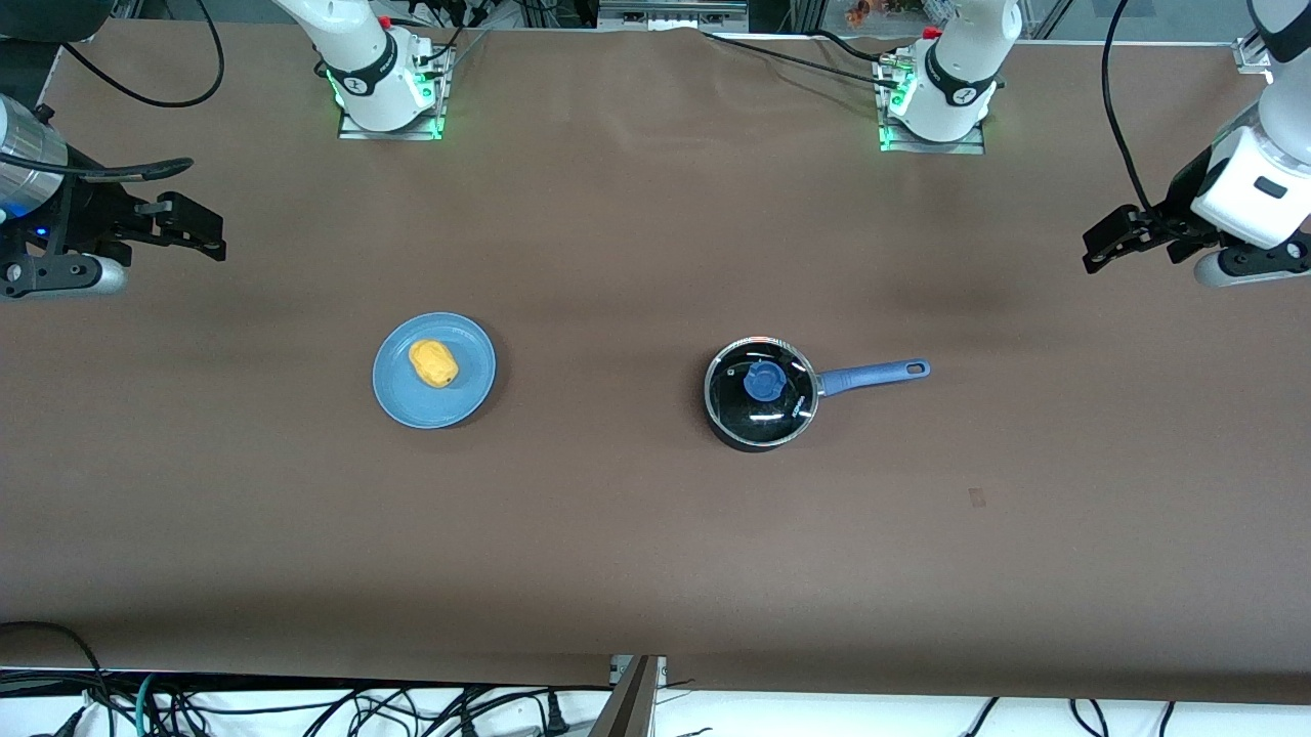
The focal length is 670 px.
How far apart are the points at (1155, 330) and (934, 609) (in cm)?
62.3
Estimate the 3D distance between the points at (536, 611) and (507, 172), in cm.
76.6
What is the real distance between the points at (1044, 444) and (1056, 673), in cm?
33.7
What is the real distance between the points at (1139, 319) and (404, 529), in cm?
125.9
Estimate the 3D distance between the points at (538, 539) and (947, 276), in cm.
82.0
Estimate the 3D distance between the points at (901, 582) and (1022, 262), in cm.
60.1
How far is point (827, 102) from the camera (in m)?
1.277
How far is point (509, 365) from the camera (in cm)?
110.8
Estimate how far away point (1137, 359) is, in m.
1.115
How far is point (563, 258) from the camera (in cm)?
117.3
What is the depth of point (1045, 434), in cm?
107.3
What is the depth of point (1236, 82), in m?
1.304
